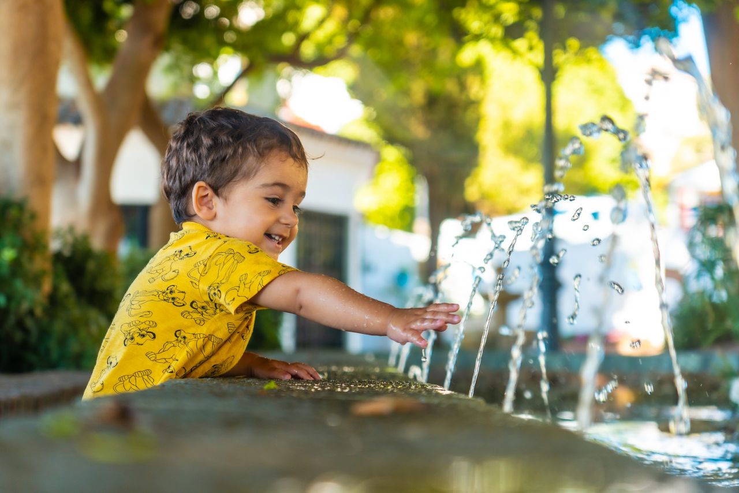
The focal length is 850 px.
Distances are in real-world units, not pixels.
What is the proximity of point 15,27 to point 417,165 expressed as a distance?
42.7ft

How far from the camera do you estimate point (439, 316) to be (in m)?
1.64

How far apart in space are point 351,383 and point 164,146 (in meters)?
7.47

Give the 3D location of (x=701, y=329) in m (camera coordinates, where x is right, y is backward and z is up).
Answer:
(3.12, -7.97, -0.78)

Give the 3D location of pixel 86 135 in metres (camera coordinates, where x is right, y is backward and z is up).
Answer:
(-2.47, -7.39, 0.96)

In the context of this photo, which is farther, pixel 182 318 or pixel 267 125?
pixel 267 125

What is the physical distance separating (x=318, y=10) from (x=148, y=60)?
7.81 m

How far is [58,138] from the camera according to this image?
14641 mm

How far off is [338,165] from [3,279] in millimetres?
11532

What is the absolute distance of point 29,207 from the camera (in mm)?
5457

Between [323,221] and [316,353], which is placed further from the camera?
[323,221]

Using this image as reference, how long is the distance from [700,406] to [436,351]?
330 cm

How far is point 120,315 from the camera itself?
197 centimetres

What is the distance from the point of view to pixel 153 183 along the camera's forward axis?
48.4 feet

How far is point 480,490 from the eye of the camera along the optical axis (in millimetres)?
657

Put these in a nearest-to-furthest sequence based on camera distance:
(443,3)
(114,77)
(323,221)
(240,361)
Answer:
(240,361) → (114,77) → (443,3) → (323,221)

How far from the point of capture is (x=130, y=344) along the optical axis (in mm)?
1884

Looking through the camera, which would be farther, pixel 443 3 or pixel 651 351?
pixel 651 351

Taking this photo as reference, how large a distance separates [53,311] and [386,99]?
516 inches

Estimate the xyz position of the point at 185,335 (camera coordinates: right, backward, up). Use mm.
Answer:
(-415, -1903, -201)

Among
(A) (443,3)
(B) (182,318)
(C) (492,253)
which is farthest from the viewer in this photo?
(A) (443,3)

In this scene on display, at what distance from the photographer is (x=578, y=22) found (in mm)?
8969

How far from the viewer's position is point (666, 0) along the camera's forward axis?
7387 mm
